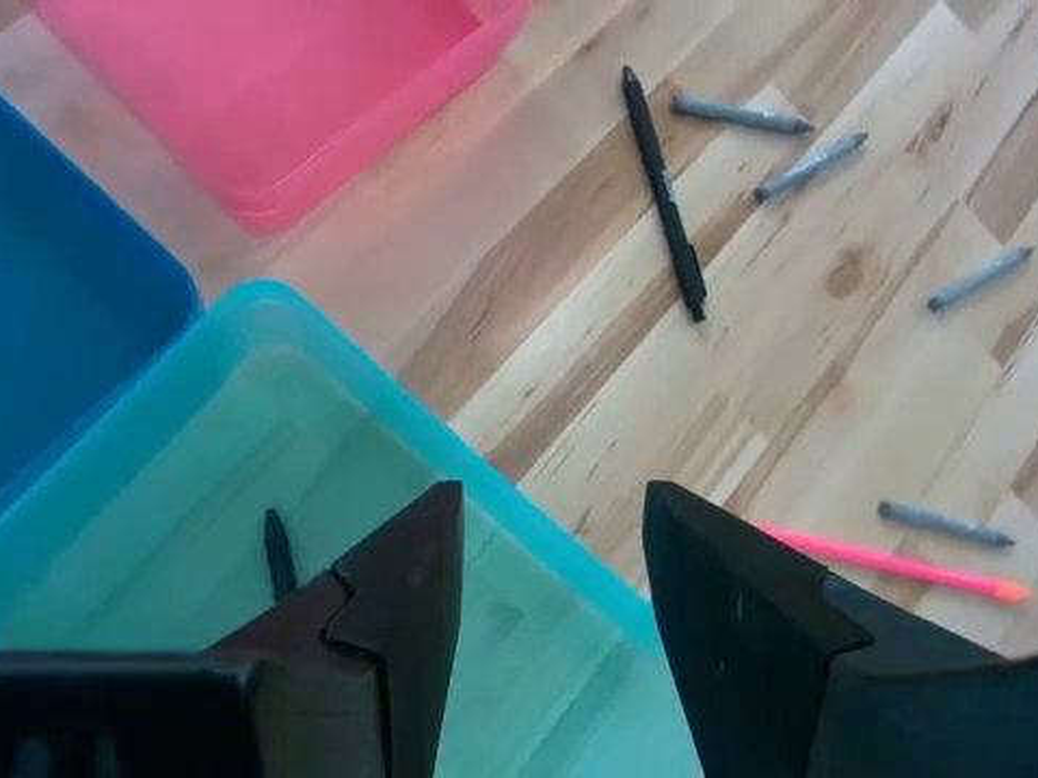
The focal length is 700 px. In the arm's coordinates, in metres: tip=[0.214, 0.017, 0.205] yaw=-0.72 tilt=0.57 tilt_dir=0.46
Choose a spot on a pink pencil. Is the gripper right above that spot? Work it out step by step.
Pink pencil: pixel (1004, 591)
Spot straight below the gripper: (410, 516)
Gap right in the image ≈ 0.334 m
Gap up in the image ≈ -0.041 m
Image right, in the arm's axes = (cos(yaw), sin(yaw)) = (cos(-0.72), sin(-0.72)) = (0.752, -0.659)
Image up, in the arm's axes = (-sin(yaw), cos(yaw)) = (0.659, 0.752)
Move = gap right * image right + gap up * image up = 0.334 * (0.752, -0.659) + (-0.041) * (0.659, 0.752) = (0.224, -0.251) m
Target = tip + move = (0.214, 0.017) + (0.224, -0.251) = (0.438, -0.234) m
Length of the move = sqrt(0.224^2 + (-0.251)^2) = 0.336 m
Lined up (within 0.02 m)? 0.336 >= 0.02, so no
